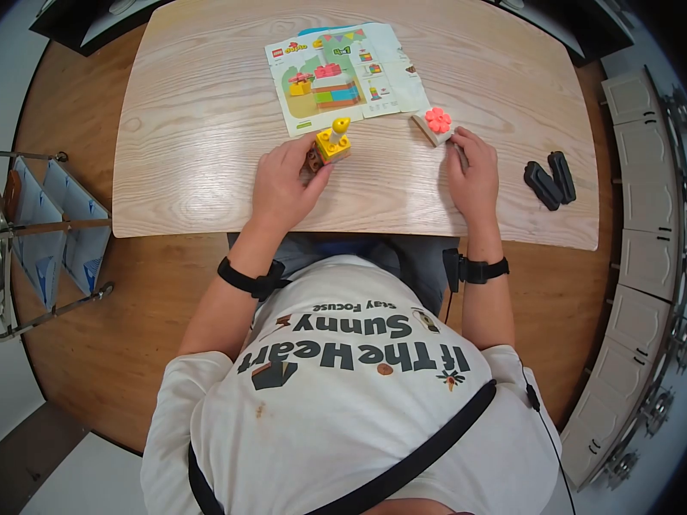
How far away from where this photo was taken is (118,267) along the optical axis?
104.7 cm

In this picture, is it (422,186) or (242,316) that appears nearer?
(242,316)

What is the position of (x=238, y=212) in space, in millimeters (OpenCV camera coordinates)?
(-163, -72, 387)

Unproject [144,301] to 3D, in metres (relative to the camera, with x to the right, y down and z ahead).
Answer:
(-1.061, 0.227, 1.112)

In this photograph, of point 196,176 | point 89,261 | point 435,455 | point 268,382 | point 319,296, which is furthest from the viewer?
point 89,261

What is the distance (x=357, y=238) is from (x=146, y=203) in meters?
0.475

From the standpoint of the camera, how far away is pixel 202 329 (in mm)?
319

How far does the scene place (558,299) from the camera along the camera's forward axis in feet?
3.928

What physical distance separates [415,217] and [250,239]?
0.249 m

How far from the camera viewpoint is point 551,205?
39.4 cm

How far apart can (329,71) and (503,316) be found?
47.5 centimetres

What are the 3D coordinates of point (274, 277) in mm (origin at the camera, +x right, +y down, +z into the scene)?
(-106, 31, 401)

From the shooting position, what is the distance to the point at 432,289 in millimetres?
556

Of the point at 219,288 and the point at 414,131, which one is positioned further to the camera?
the point at 414,131

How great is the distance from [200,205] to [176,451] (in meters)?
0.355

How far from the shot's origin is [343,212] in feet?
1.289

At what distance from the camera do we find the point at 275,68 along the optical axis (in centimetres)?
35.1

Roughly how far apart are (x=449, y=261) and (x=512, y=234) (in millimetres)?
145

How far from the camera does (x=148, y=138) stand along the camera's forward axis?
35.0cm

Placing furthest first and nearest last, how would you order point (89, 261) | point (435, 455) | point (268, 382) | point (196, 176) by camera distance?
point (89, 261) → point (196, 176) → point (268, 382) → point (435, 455)

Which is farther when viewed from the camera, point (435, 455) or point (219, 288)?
point (219, 288)

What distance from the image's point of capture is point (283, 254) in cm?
55.7

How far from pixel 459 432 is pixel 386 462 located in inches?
2.71
